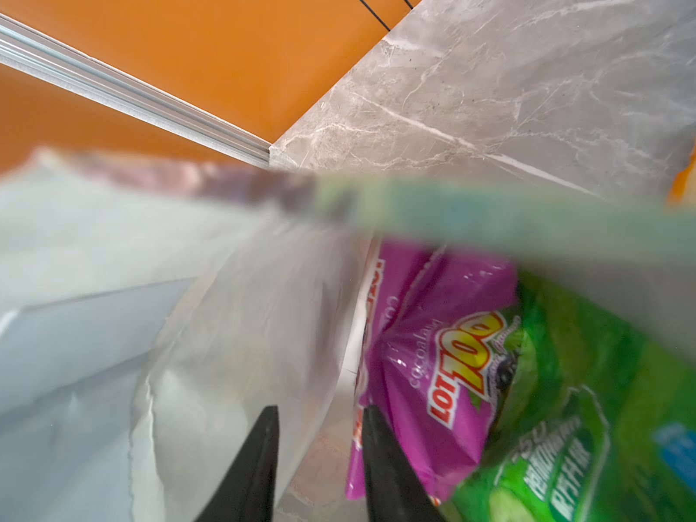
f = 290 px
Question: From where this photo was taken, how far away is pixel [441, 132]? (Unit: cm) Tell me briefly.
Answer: Pixel [441, 132] has a depth from the camera of 32.8 cm.

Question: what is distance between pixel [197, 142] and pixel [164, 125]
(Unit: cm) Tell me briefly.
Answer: From pixel [197, 142] to pixel [164, 125] it is 6.2 cm.

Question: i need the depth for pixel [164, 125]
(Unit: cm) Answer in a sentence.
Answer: The distance from the camera to pixel [164, 125] comes out to 50.6 cm.

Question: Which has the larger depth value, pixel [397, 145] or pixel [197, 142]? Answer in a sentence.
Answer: Between pixel [397, 145] and pixel [197, 142], the object deeper in the scene is pixel [197, 142].

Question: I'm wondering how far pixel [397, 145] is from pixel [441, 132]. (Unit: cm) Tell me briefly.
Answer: From pixel [441, 132] to pixel [397, 145] it is 5.7 cm.

